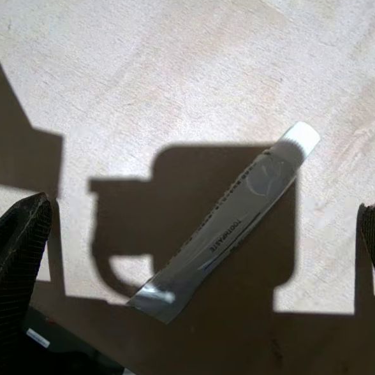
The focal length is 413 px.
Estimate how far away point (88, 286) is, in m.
0.14
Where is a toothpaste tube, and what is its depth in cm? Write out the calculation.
Position in the image: (225, 230)
Opposite edges: (147, 314), (312, 128)
Size in the image = √((312 − 147)² + (314 − 128)²) = 249 px
Physical size ≈ 7.7 cm
Depth = focal length × physical size / size in the image = 413 × 7.7 / 249 = 12.8 cm
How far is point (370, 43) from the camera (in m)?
0.12
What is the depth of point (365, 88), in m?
0.13
